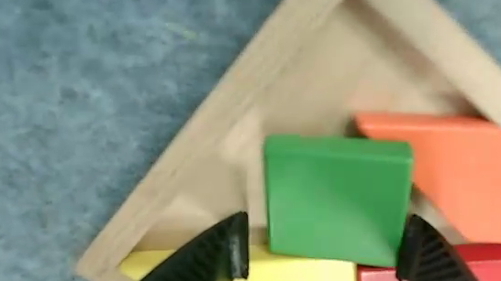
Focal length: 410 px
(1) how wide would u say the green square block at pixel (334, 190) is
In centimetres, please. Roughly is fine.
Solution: 4 cm
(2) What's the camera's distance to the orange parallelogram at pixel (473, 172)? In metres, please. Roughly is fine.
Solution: 0.11 m
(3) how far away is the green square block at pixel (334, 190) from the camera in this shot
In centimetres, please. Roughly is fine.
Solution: 11 cm
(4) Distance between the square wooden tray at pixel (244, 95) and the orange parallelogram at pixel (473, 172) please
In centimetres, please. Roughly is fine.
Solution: 6 cm
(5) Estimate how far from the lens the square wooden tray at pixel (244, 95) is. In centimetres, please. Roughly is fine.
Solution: 10 cm
